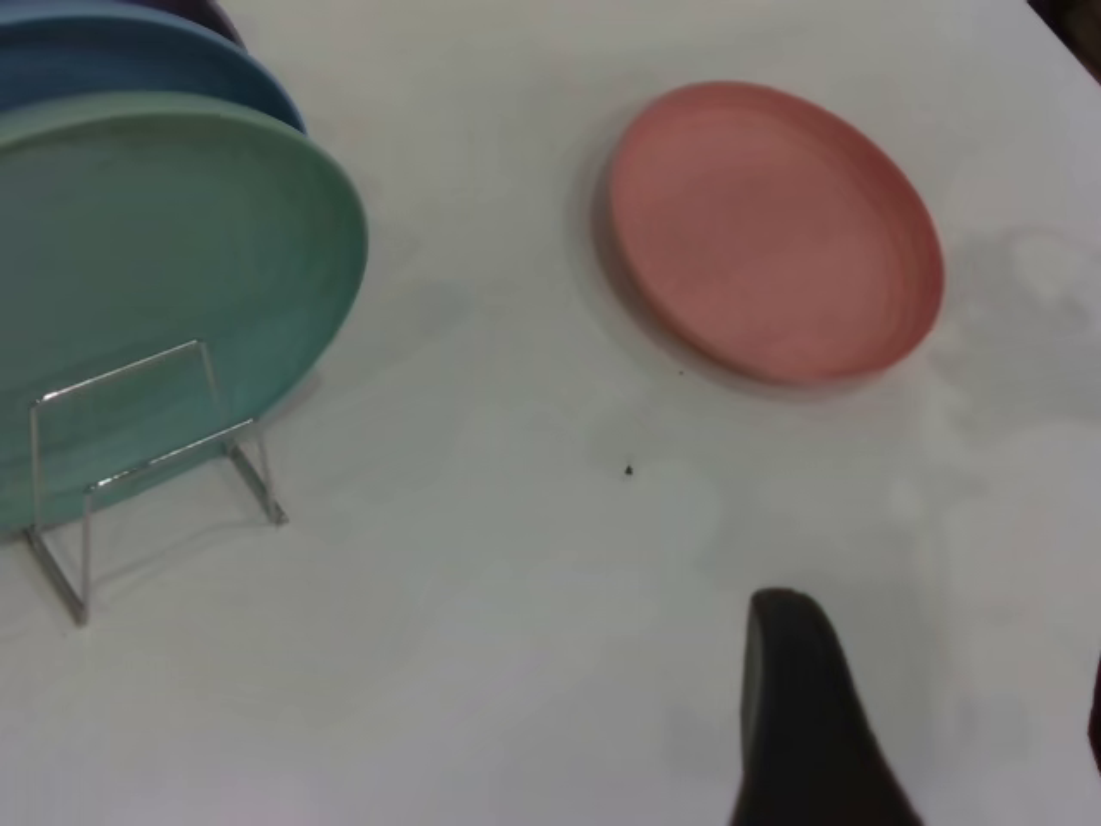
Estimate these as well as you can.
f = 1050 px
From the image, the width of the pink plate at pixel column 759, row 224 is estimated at 7.9 in.
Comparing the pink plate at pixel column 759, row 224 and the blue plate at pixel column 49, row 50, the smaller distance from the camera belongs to the blue plate.
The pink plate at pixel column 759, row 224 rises 0.7 in from the table.
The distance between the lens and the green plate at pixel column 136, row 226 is 13.1 in.
